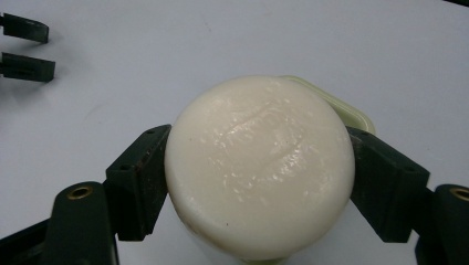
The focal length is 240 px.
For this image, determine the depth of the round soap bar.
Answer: About 3 inches from the camera.
